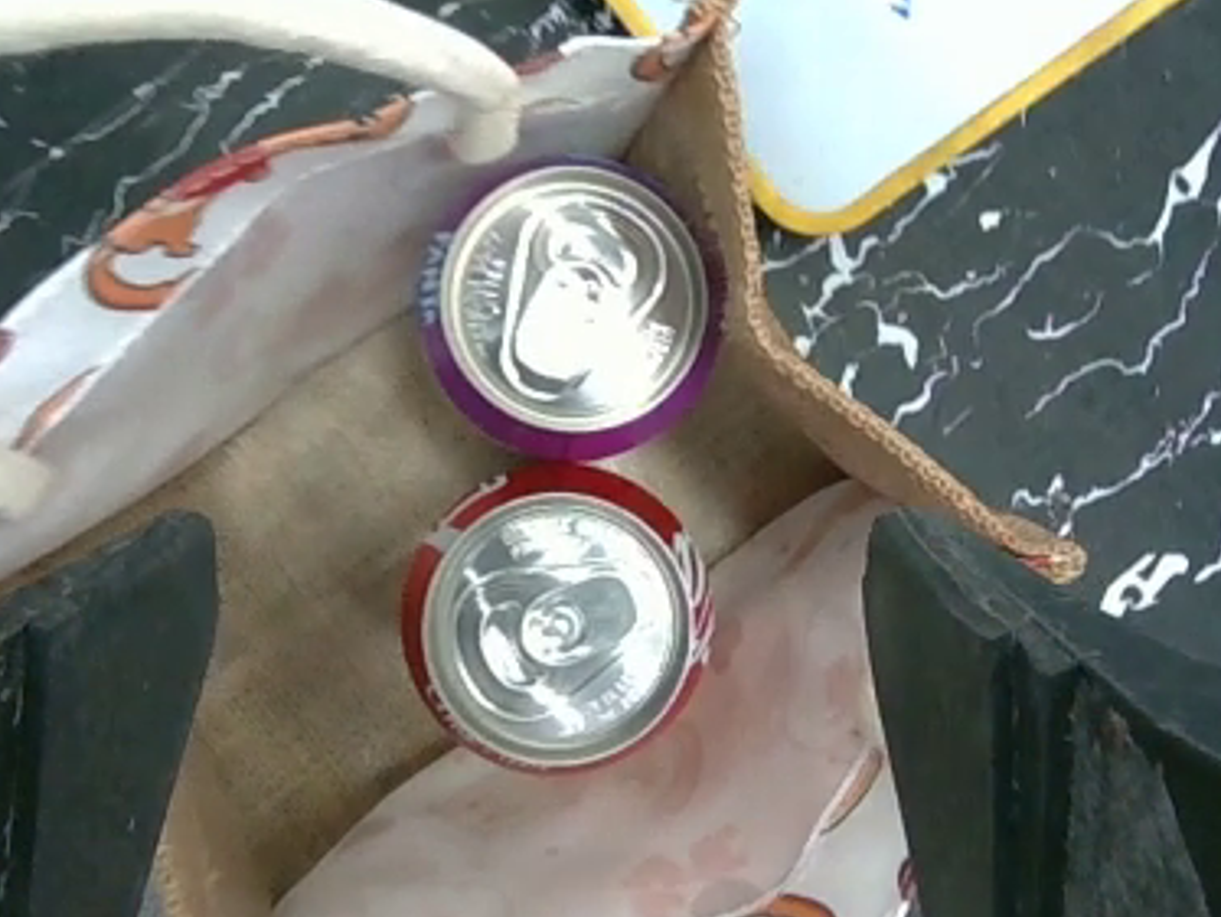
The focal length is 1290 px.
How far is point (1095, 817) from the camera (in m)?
0.088
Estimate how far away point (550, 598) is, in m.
0.256
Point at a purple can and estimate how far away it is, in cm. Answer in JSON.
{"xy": [569, 301], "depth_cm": 25.9}
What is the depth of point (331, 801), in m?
0.356
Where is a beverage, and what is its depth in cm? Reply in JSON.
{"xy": [556, 605], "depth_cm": 25.6}
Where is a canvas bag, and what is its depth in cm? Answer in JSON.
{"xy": [403, 915], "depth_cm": 27.3}
